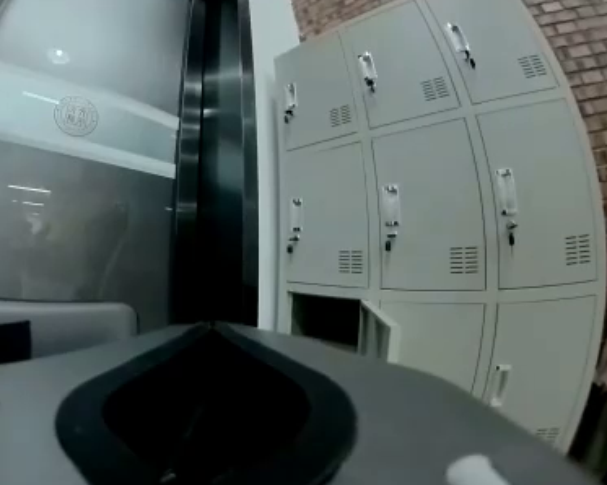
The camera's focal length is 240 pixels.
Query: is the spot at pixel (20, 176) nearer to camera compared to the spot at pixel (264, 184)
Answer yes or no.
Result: Yes.
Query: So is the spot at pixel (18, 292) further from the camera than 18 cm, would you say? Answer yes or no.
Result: Yes.
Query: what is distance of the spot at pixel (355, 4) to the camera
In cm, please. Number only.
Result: 106.6
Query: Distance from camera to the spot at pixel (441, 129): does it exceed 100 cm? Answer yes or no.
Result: No.
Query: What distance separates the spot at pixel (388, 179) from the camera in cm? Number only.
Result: 67.6
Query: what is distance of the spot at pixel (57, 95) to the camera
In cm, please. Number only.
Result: 35.3
